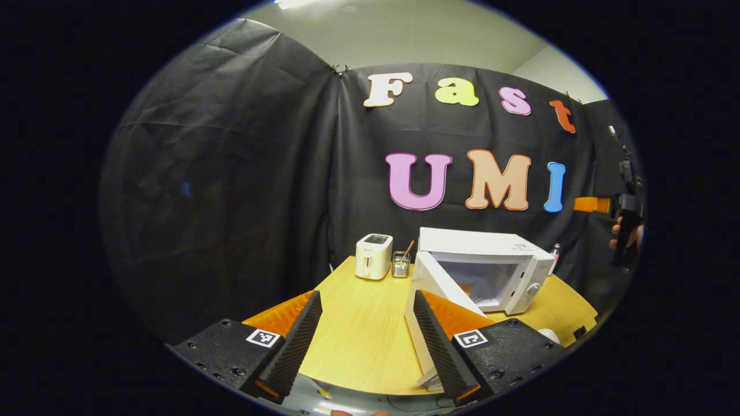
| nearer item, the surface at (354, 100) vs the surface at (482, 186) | surface at (482, 186) |
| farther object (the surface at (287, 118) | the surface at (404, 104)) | surface at (404, 104) |
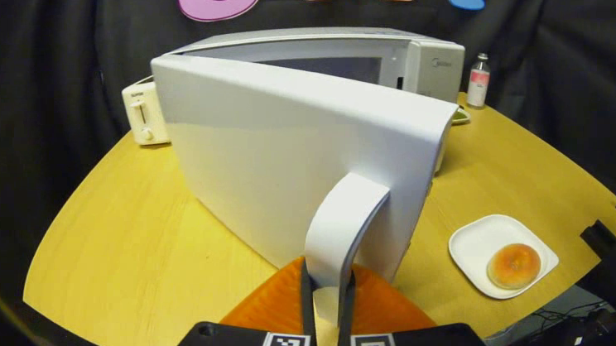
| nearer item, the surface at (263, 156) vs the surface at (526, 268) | surface at (263, 156) |
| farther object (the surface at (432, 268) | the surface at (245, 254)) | surface at (245, 254) |
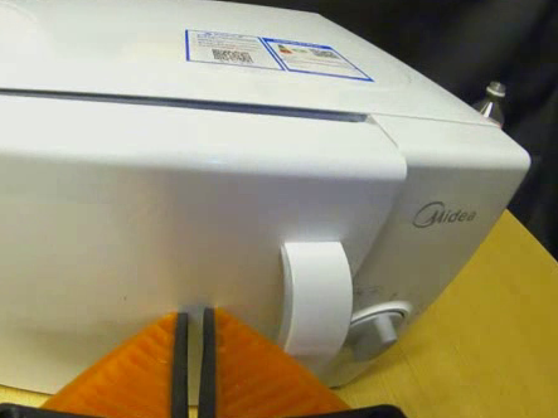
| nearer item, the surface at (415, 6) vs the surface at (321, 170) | surface at (321, 170) |
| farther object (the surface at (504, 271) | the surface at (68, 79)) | surface at (504, 271) |
